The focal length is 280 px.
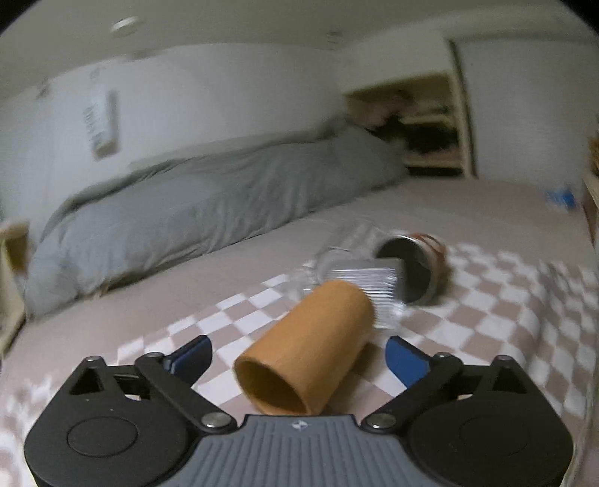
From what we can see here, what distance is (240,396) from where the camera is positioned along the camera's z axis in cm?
22.8

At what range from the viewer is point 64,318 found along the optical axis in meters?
0.588

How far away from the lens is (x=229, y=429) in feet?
0.192

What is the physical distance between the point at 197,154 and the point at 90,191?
1.824ft

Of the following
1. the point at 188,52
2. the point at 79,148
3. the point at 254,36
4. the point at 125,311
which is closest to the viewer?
the point at 125,311

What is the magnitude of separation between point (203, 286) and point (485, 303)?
61.2 centimetres

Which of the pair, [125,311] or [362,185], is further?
[362,185]

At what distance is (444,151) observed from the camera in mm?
1395

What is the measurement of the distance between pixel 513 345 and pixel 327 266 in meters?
0.220

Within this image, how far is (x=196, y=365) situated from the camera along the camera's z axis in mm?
116

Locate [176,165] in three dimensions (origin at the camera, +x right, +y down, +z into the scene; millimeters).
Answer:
(-556, -487, 1125)

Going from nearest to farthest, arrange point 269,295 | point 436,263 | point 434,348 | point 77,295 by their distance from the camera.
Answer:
point 434,348, point 436,263, point 269,295, point 77,295

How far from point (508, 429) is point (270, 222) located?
3.450ft

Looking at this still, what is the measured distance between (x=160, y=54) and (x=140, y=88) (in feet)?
0.716

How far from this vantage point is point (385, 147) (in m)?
1.508

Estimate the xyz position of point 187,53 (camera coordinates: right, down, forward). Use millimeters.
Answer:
(-568, -1123, 1020)

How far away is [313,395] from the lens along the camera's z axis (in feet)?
0.517

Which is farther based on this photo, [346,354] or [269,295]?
[269,295]

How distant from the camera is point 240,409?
8.45 inches

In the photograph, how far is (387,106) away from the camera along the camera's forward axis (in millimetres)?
1533

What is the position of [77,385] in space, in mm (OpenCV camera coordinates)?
(-76, 39, 68)

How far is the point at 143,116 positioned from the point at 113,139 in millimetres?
203
